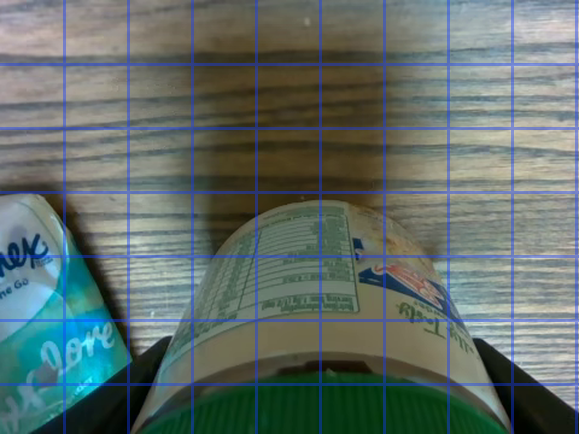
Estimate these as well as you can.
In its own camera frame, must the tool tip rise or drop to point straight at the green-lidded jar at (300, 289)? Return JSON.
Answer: {"answer": "up"}
